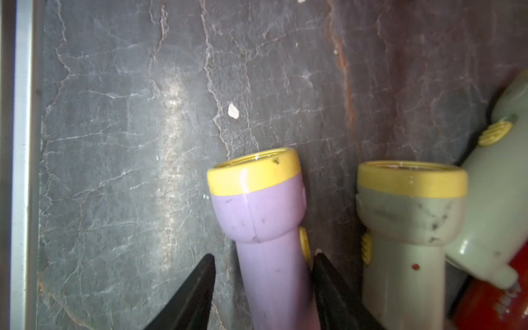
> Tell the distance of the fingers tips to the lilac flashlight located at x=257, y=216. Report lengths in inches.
The lilac flashlight located at x=257, y=216 is 1.4 inches away.
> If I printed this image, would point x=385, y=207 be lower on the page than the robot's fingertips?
No.
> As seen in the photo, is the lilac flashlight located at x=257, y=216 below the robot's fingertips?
No.
